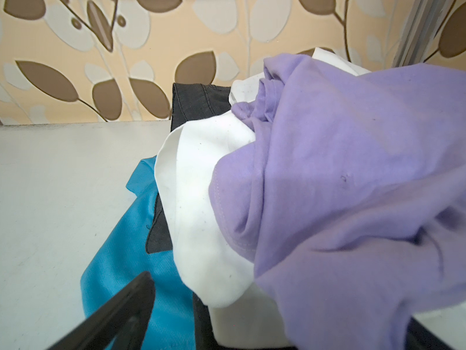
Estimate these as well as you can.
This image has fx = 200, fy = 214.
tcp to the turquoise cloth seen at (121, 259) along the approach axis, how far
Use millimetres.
About 79 mm.
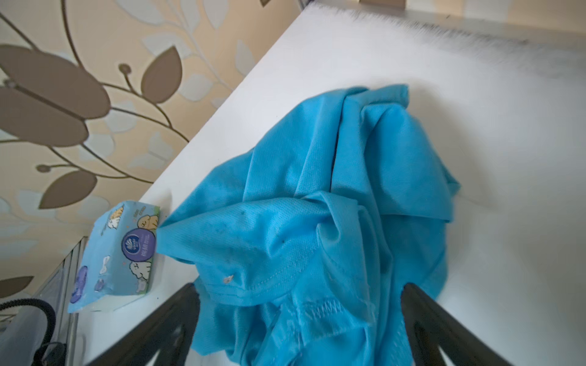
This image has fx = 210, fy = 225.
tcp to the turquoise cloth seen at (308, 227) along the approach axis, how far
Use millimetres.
About 64 mm.
